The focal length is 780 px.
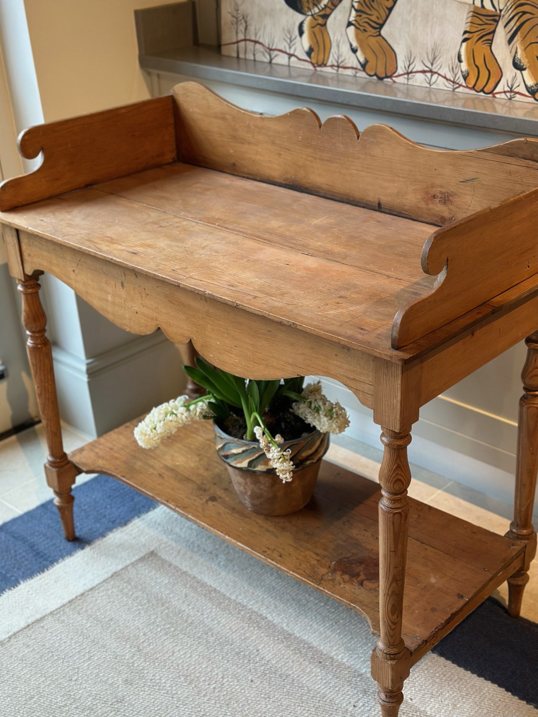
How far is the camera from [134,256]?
1456 millimetres

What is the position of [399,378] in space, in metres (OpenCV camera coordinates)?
(0.19, 0.03, 1.14)

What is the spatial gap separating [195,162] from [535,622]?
4.55 ft

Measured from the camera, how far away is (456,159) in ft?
4.92

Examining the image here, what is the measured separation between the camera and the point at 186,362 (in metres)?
2.70

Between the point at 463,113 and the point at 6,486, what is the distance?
1644 millimetres

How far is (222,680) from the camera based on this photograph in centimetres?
168

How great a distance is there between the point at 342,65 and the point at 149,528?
1340mm

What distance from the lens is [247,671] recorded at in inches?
66.9

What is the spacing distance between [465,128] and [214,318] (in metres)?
0.78

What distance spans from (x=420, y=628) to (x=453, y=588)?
0.14 meters

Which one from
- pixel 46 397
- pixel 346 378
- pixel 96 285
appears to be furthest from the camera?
pixel 46 397

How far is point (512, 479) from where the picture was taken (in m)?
2.12

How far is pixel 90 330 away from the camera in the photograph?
239cm

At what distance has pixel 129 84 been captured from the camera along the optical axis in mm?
2305

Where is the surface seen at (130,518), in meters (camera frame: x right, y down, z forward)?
(-0.39, 0.45, 2.19)

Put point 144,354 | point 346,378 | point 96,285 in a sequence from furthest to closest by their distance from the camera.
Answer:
point 144,354, point 96,285, point 346,378

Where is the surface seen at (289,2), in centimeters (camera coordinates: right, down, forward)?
(5, -94, 205)

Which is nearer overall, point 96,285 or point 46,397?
point 96,285

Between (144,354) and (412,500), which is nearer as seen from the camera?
(412,500)

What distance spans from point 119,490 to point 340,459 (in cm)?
67

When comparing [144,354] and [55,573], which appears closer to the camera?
[55,573]

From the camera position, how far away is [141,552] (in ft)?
6.74
